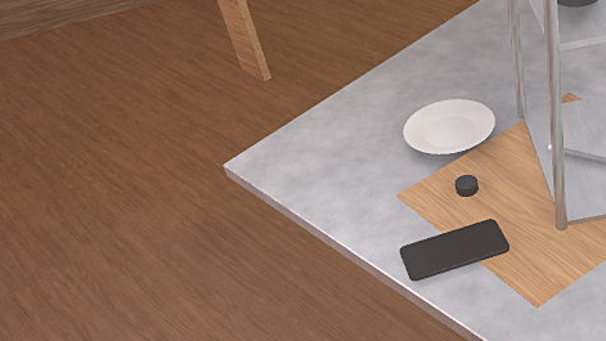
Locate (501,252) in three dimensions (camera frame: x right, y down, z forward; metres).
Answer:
(0.284, 0.117, 1.085)

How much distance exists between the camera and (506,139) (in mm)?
1294

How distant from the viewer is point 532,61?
146.3cm

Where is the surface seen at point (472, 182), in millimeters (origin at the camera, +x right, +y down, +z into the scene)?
(268, 18, 1204)

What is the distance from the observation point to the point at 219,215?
9.468 ft

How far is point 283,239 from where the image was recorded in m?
2.684

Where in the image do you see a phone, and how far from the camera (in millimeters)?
(453, 250), 1109 millimeters

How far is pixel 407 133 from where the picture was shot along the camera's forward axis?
1353mm

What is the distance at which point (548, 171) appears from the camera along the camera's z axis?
118.7cm

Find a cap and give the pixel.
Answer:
(466, 185)

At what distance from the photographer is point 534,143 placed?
49.26 inches

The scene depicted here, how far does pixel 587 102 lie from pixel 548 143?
0.128 m

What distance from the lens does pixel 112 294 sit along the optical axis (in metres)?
2.694
